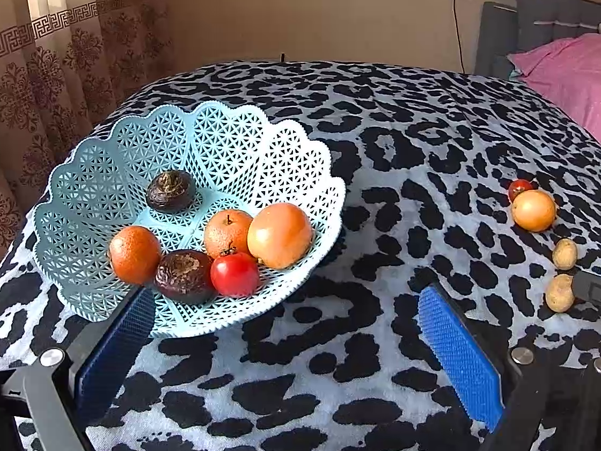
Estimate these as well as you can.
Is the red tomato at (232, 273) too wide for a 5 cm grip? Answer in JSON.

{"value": false}

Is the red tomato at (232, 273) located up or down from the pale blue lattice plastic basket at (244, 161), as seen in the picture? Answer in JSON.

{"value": "down"}

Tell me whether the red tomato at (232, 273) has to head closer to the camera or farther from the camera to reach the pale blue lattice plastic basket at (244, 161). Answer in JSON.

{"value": "farther"}

